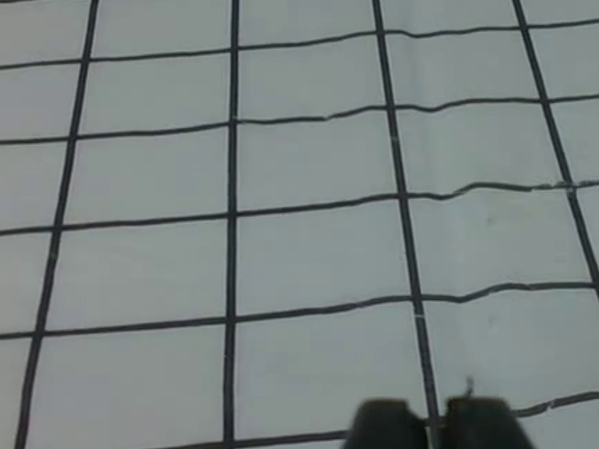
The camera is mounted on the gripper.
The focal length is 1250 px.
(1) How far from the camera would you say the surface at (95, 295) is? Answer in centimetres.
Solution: Approx. 36 centimetres
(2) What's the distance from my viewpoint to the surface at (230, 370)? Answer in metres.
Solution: Approx. 0.34 metres
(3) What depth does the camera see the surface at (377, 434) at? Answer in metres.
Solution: Approx. 0.11 metres
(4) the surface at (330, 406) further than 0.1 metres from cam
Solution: Yes
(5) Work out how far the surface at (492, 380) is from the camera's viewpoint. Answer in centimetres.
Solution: Approx. 32 centimetres
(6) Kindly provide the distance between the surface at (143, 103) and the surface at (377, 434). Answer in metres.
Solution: Approx. 0.32 metres
